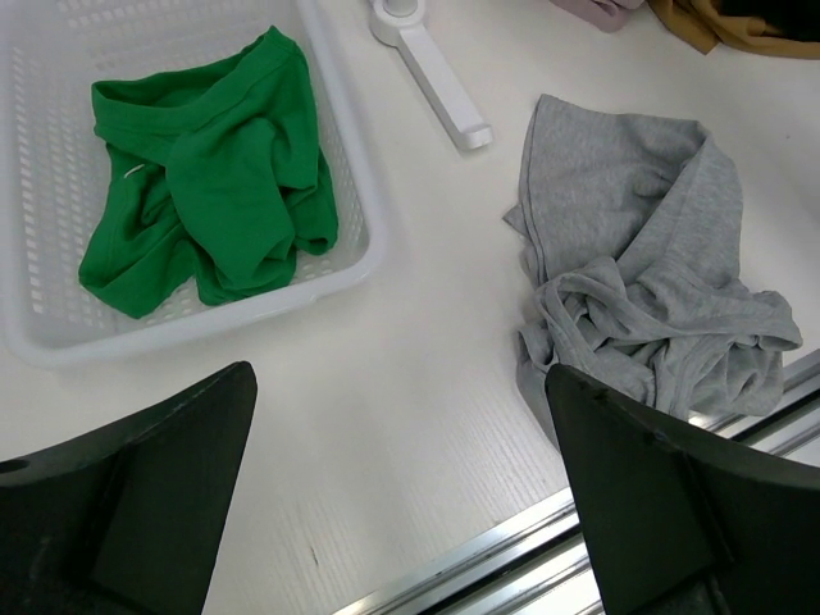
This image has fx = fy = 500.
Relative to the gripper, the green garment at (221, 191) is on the left.
